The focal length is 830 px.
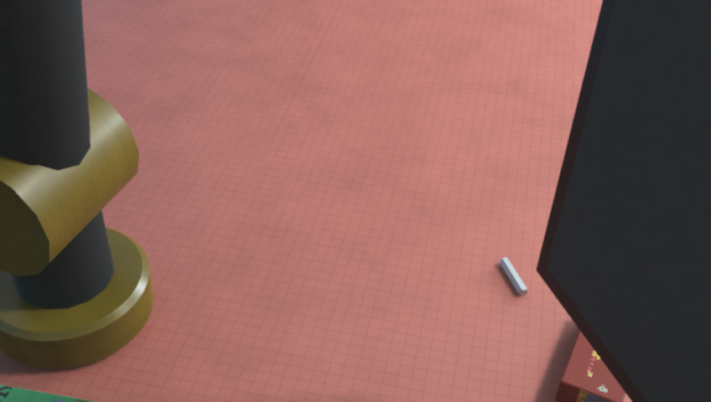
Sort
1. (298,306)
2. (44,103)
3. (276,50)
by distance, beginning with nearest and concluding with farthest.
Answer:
(44,103)
(298,306)
(276,50)

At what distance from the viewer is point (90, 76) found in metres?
0.80

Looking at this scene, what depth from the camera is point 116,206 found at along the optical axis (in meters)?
0.66

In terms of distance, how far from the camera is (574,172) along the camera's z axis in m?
0.40

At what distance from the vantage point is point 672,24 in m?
0.32

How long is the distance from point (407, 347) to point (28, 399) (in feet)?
0.79

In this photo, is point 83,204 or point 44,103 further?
point 83,204

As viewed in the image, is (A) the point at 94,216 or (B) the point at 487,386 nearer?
(A) the point at 94,216

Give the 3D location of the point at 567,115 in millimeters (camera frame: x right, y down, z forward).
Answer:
(200, -81, 781)

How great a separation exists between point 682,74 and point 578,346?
26.4cm

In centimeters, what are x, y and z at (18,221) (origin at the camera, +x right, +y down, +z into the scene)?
(-18.5, 1.1, 45.4)

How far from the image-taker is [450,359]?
552 mm

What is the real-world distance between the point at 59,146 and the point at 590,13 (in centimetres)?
67.7

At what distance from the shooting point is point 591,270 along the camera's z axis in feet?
1.34

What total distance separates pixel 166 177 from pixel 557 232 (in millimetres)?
370

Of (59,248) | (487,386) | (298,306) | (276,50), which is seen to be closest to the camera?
(59,248)

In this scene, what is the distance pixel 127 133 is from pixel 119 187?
34 millimetres

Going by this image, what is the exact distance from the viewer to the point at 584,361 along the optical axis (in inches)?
20.80

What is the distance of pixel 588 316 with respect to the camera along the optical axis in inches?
16.49

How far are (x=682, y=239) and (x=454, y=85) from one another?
19.55 inches

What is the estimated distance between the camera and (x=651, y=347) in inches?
14.67

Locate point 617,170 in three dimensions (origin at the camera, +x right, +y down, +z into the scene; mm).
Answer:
(117, -14, 370)

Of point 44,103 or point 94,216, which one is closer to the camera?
point 44,103
